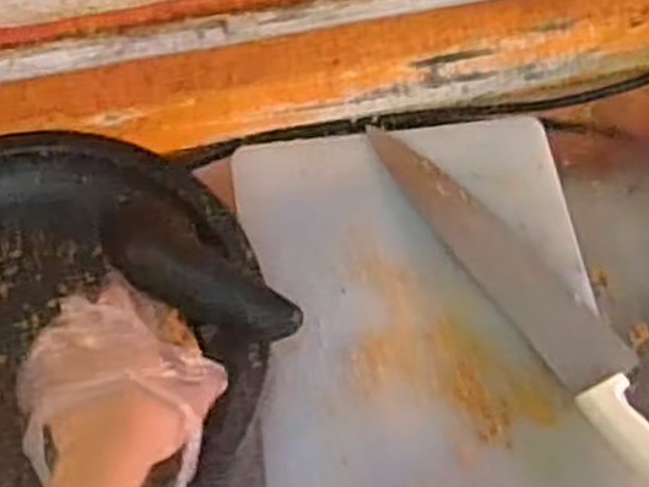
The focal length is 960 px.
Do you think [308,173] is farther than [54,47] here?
Yes

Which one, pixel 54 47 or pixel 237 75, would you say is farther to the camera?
pixel 237 75

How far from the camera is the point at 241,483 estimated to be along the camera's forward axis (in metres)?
0.591

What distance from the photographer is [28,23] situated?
0.567 metres

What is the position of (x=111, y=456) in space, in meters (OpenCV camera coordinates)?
(-0.103, 0.102, 0.459)

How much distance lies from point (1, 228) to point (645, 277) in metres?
0.441

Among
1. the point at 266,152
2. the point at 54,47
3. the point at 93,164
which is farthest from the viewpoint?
the point at 266,152

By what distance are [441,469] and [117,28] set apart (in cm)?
33.5

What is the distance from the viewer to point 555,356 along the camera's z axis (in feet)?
2.043

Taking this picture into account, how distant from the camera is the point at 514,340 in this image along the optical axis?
632 mm

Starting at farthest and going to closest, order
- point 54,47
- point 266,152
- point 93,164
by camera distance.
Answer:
point 266,152 → point 93,164 → point 54,47

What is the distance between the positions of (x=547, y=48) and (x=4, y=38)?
38.6cm

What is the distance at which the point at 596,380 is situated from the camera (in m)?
0.608

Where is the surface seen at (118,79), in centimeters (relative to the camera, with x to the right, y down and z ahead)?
(-13.8, -11.0, 63.8)

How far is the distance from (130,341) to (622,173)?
0.394 m

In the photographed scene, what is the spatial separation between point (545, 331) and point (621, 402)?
6.4cm

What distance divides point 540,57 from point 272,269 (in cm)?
26.0

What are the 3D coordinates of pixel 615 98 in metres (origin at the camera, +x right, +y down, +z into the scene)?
(0.224, -0.112, 0.757)

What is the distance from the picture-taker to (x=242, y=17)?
0.584 m

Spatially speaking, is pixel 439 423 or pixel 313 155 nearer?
pixel 439 423

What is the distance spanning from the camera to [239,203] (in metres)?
0.670

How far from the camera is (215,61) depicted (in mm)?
641

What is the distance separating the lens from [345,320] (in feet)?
2.098
